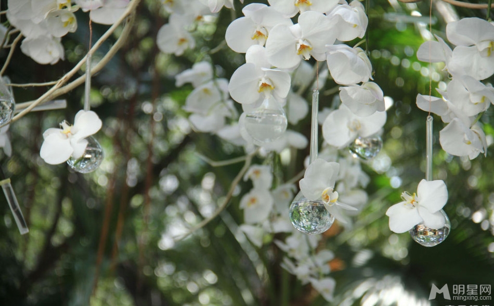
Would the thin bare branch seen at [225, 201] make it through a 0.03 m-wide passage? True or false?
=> true
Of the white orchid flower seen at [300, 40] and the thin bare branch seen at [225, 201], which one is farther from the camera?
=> thin bare branch
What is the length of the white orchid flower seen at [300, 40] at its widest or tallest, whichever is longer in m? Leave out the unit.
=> 0.10
